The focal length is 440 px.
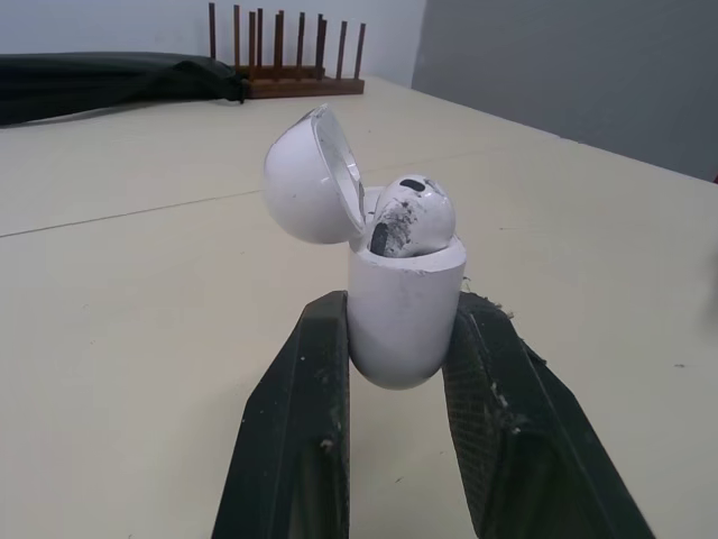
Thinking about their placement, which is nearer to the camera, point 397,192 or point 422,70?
point 397,192

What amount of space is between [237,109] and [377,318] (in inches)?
20.57

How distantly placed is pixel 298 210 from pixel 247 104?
0.54 metres

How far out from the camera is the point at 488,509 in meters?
0.07

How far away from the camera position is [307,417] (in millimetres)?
62

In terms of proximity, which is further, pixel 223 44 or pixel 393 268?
pixel 223 44

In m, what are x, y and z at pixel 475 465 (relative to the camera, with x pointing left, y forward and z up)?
(-0.018, 0.070, -0.031)

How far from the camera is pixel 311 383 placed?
6.5cm

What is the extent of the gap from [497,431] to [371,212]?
0.129ft

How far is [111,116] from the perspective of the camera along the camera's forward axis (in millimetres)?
441

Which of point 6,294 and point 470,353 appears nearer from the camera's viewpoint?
point 470,353

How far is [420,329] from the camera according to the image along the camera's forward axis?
0.07 metres

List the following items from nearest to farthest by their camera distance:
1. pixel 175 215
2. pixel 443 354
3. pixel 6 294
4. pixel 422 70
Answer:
pixel 443 354 → pixel 6 294 → pixel 175 215 → pixel 422 70

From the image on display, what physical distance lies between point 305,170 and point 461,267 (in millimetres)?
30

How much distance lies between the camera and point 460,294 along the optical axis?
3.11 inches

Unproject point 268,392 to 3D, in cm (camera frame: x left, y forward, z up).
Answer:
(1.4, 6.6, -1.8)

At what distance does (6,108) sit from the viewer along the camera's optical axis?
1.236 feet

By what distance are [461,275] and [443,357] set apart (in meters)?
0.02

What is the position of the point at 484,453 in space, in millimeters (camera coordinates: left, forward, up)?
(-19, 66, -28)

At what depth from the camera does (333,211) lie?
0.233 ft

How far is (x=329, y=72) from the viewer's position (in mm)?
779

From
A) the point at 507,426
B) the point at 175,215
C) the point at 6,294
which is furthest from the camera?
the point at 175,215
